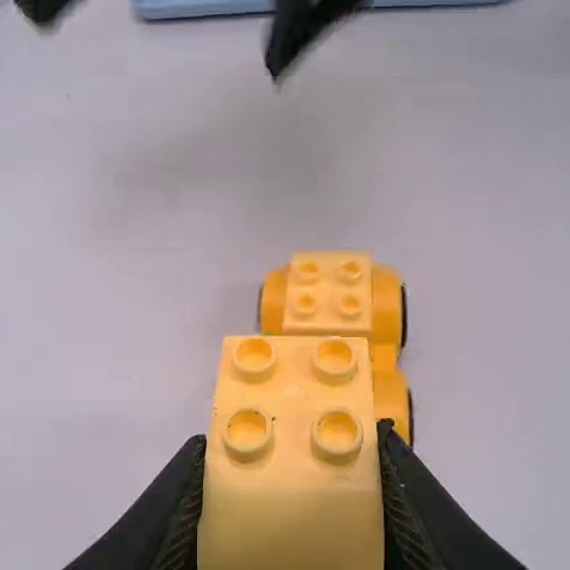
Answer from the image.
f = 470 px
fingertips to the car at pixel (387, 311) under 200 millimeters? Yes or no?
yes
